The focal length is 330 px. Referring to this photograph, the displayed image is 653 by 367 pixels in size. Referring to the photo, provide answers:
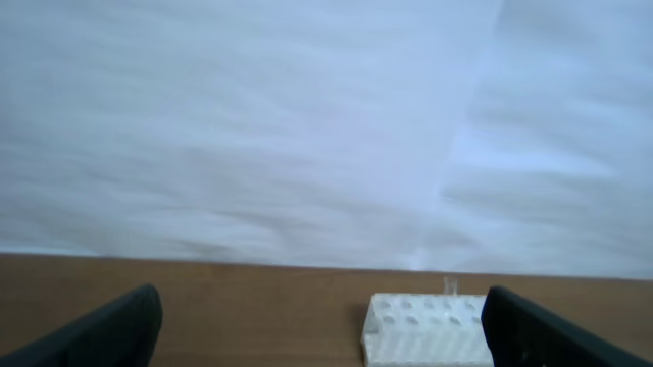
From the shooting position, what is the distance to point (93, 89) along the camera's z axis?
426mm

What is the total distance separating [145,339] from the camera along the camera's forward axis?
3.50 inches

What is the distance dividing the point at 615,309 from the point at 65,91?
0.926 meters

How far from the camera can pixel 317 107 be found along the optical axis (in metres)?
0.448

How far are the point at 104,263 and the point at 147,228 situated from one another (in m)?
0.101

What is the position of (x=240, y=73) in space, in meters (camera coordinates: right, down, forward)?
(-0.103, -0.142, 0.422)

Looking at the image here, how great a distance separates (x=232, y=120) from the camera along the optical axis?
0.454 m

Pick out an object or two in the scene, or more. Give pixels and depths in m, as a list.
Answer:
- rack [423,328]: 0.401 m

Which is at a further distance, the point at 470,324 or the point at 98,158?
the point at 98,158

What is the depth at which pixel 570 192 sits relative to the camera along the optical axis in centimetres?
53.1

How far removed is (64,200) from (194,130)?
9.84 inches

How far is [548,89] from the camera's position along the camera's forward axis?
1.458ft

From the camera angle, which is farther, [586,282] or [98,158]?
[586,282]

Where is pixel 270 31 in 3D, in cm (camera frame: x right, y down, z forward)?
(-6.0, -18.6, 39.8)

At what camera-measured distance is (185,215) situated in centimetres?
53.2

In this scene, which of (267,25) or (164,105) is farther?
(164,105)

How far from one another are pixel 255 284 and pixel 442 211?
332mm

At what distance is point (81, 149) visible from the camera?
0.468 metres
